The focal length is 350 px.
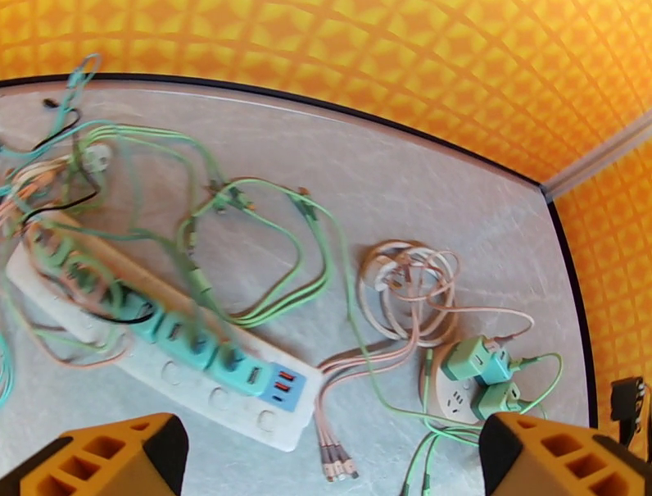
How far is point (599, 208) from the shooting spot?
23.86 inches

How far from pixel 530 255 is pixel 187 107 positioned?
0.602 m

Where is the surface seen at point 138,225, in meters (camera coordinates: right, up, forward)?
(-0.177, 0.023, 0.290)

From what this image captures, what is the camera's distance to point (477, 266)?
46.8 cm

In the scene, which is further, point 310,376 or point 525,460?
point 310,376

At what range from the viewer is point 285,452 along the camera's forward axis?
0.266 metres

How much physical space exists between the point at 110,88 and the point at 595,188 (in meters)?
0.960

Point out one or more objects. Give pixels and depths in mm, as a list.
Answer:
- pink coil (408, 281): 391 mm

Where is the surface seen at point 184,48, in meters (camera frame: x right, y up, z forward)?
(-0.175, 0.249, 0.345)

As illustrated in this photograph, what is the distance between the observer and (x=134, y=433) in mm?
70

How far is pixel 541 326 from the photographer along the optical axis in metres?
0.495

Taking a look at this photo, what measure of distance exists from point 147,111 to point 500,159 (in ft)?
2.101

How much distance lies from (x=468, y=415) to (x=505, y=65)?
19.14 inches

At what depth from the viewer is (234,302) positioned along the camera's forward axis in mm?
304

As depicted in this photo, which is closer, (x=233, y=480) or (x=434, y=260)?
(x=233, y=480)

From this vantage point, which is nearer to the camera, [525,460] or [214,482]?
[525,460]

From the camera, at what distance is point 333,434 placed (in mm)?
292

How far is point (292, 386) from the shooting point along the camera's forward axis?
26.6cm
